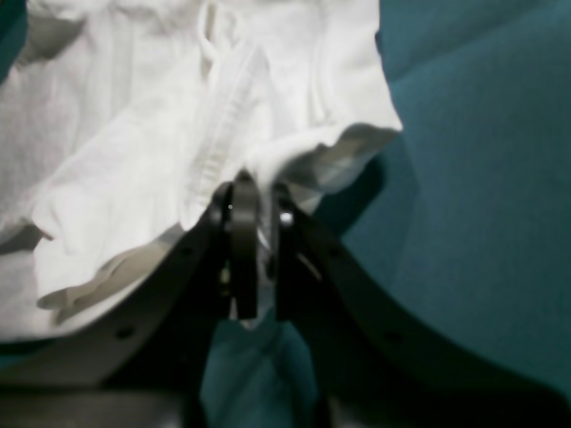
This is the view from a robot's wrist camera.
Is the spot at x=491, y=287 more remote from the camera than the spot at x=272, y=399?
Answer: No.
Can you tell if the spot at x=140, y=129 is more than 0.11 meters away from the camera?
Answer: Yes.
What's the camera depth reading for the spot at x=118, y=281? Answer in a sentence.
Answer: The estimated depth of the spot at x=118, y=281 from the camera is 0.173 meters.
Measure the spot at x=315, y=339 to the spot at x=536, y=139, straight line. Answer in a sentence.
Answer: distance from the spot at x=315, y=339 to the spot at x=536, y=139 is roughly 0.101 meters
